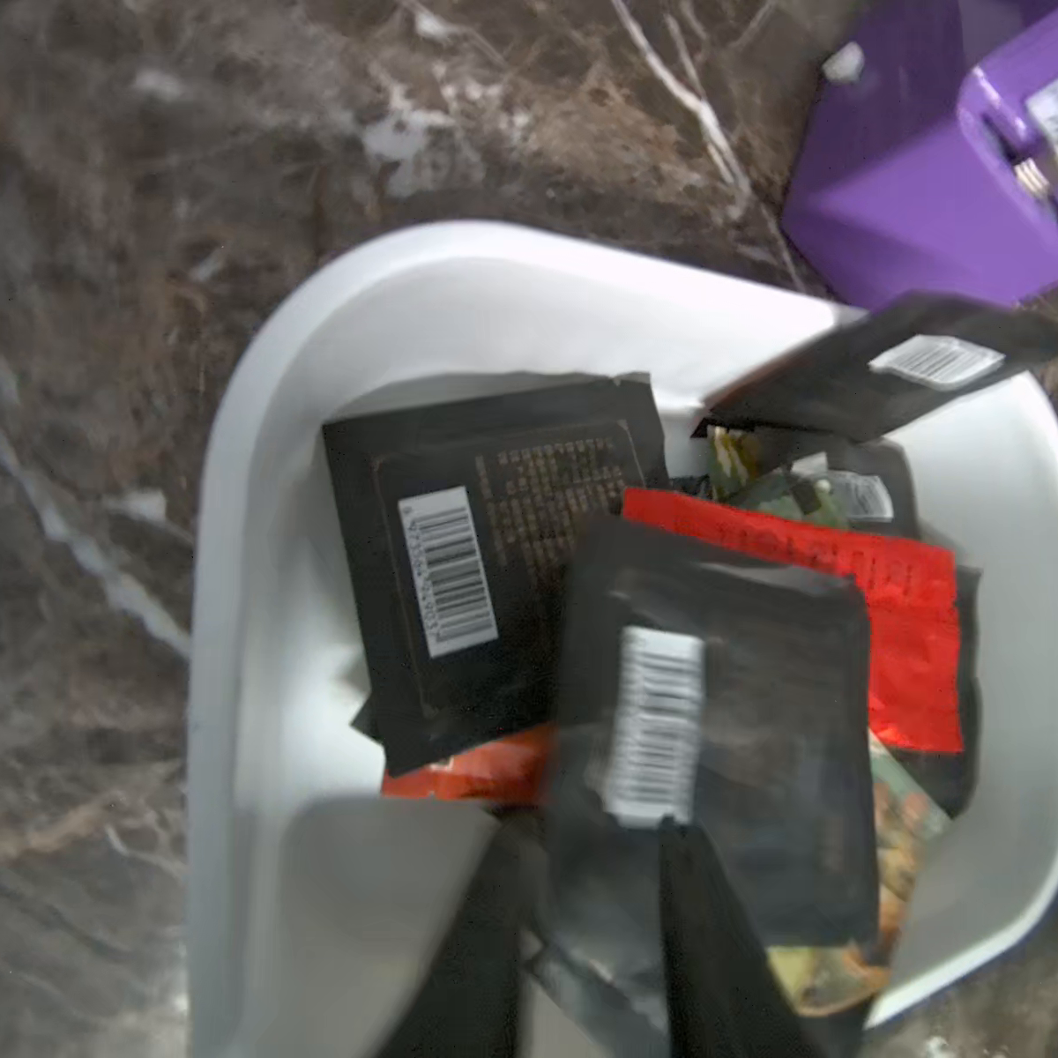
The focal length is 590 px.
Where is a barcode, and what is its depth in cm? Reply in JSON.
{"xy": [443, 545], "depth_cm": 13.9}
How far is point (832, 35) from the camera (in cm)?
24.9
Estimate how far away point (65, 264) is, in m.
0.131
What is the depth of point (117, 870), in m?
0.131
